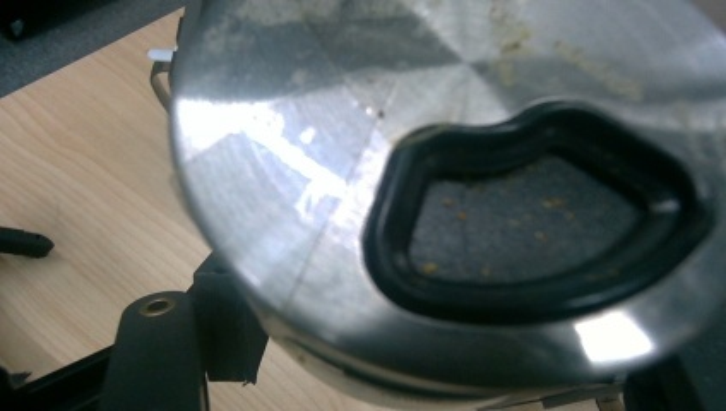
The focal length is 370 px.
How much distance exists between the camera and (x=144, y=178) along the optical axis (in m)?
0.323

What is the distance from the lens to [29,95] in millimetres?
360

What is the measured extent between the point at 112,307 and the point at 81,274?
3.8 centimetres

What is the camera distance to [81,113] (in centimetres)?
35.4

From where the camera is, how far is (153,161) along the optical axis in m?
0.333

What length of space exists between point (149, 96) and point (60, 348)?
24.2 centimetres

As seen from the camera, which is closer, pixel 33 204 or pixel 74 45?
pixel 33 204

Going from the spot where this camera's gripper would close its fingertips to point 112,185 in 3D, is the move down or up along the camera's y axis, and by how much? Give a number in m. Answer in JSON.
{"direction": "up", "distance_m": 0.024}

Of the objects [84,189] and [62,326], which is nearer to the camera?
[62,326]

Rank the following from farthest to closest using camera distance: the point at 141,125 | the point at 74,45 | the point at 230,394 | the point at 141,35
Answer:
the point at 74,45, the point at 141,35, the point at 141,125, the point at 230,394

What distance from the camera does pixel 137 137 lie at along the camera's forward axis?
0.346 meters

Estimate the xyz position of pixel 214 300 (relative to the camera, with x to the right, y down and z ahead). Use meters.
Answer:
(-0.029, 0.019, 0.074)

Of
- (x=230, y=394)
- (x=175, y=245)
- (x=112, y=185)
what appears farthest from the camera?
(x=112, y=185)

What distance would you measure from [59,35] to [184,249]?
1.167 metres

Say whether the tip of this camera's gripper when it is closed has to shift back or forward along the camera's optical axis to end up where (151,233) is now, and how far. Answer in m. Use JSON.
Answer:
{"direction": "forward", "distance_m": 0.185}

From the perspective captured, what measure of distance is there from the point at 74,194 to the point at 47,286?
0.080 meters

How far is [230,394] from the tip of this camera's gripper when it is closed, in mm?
201

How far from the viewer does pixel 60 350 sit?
247mm

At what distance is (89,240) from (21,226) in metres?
0.055

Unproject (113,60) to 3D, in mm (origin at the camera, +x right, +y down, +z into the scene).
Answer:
(-267, -156, 397)

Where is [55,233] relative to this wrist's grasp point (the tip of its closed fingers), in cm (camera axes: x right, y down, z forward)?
(-24.8, 1.5, 17.6)

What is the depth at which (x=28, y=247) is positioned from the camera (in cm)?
25.9

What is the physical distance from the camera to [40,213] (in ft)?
0.974

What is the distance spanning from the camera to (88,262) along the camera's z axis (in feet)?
0.916

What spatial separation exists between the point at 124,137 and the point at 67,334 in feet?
0.585

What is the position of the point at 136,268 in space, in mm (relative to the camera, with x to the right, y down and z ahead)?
(-171, 47, 281)
